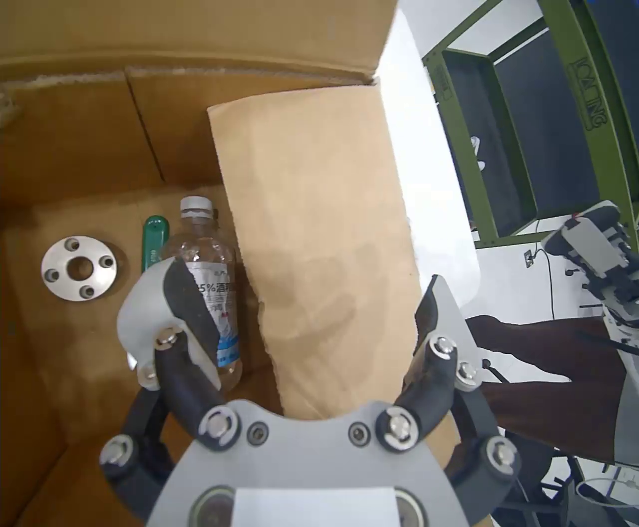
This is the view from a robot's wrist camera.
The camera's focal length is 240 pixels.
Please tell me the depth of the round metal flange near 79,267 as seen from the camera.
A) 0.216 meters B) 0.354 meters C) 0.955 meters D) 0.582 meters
A
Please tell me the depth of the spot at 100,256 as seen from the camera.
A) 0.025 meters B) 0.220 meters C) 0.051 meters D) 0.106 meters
B
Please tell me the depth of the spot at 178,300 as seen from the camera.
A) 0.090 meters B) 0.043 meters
A
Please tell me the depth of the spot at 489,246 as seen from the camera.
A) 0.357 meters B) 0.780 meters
B
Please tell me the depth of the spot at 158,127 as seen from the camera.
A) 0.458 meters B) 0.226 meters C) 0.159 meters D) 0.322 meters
C
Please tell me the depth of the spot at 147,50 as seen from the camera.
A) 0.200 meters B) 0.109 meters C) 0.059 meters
B
